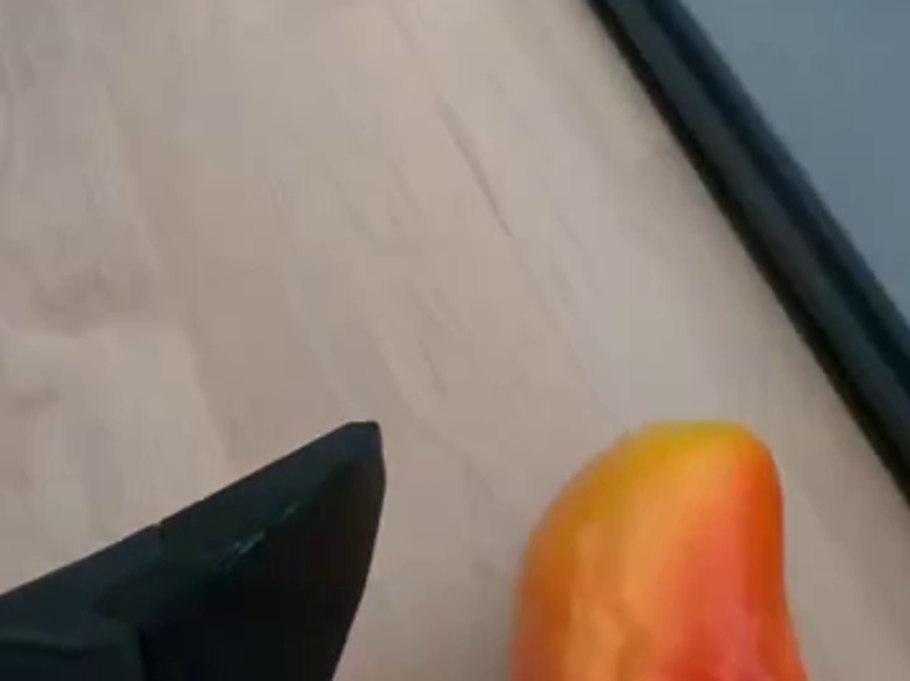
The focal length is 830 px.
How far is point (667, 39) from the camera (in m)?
0.263
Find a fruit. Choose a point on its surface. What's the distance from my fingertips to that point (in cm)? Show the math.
Where the fingertips would meet: at (651, 452), depth ≈ 10.9 cm
Fruit: at (672, 598), depth ≈ 15.5 cm
Ahead = object depth - fingertip depth = 15.5 - 10.9 = 4.6 cm
Right of the fingertips ≈ 0.9 cm
Down from the fingertips ≈ 3.6 cm
Straight-line distance = sqrt(ahead^2 + right^2 + down^2) = sqrt(4.6^2 + 0.9^2 + 3.6^2) = 5.9 cm
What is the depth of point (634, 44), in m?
0.280
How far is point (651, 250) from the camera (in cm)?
24.7
